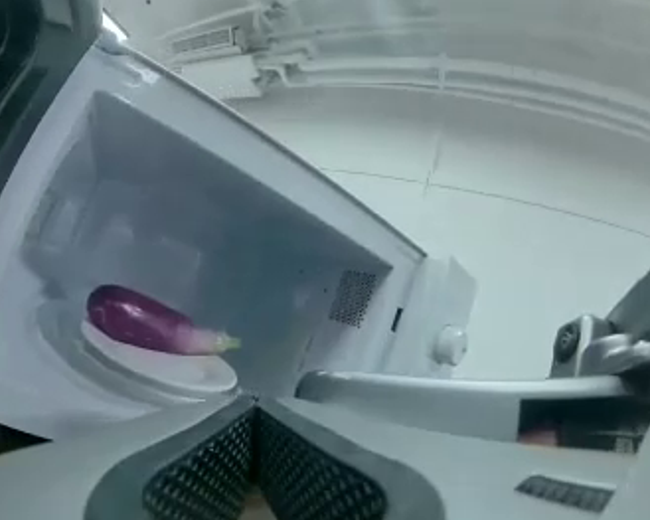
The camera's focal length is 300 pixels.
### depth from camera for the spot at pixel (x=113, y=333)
Approx. 204 mm

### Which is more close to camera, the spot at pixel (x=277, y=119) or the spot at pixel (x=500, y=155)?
The spot at pixel (x=500, y=155)

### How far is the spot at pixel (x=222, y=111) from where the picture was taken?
Approx. 167 mm

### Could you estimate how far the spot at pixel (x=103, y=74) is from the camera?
Approx. 119 mm

